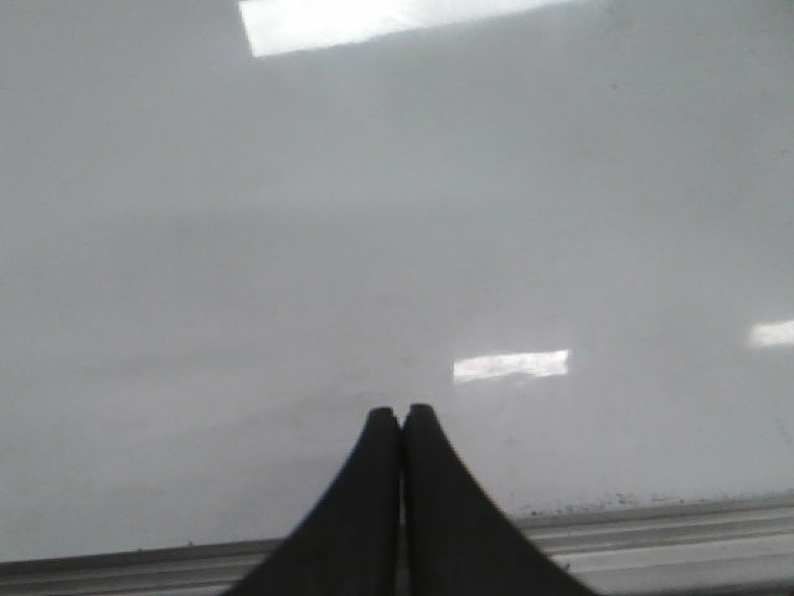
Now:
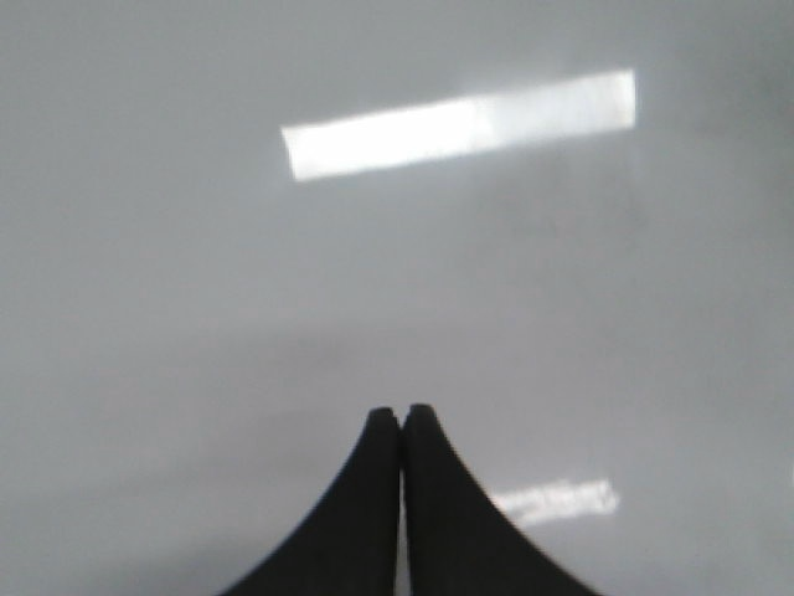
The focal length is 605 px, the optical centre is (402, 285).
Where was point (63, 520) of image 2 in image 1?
out of view
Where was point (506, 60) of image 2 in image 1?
out of view
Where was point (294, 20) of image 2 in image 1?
out of view
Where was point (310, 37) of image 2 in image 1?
out of view
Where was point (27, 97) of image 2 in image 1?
out of view
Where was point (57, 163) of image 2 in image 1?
out of view
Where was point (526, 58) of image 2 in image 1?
out of view
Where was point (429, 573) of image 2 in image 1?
on the gripper
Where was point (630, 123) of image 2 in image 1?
out of view
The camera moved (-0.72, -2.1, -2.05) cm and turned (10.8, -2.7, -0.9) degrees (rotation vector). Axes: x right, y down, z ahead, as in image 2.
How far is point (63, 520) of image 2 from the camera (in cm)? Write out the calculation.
Same point in image 1: out of view, so can't triangulate
Depth by eye: about 17.0 cm
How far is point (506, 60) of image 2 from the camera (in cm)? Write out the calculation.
Same point in image 1: out of view, so can't triangulate
Depth by eye: about 19.5 cm
